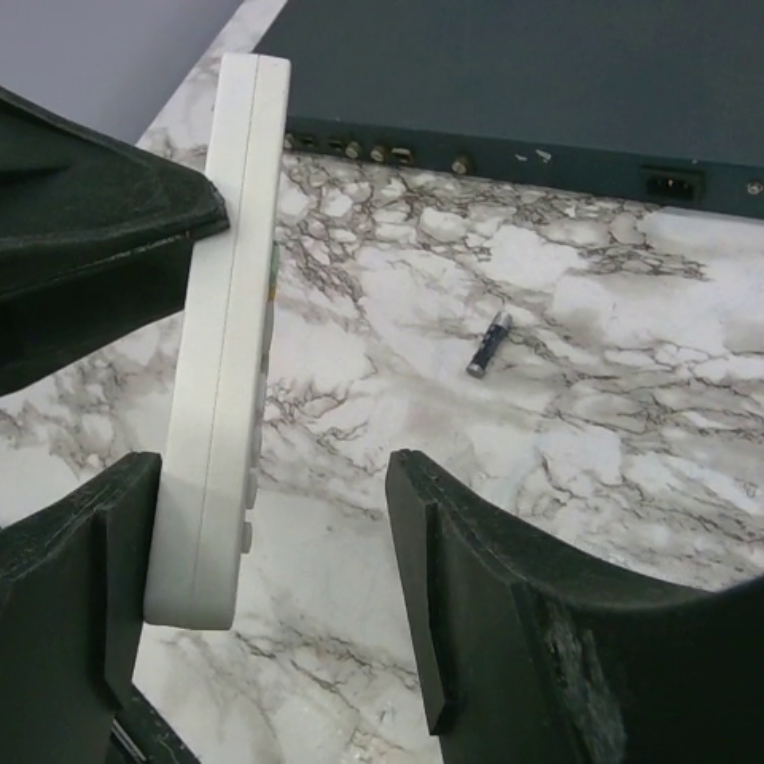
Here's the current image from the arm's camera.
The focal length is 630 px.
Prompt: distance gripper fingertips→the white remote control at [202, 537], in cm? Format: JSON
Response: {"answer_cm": 2.7}

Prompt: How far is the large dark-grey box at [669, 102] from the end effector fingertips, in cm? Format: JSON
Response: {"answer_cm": 33.7}

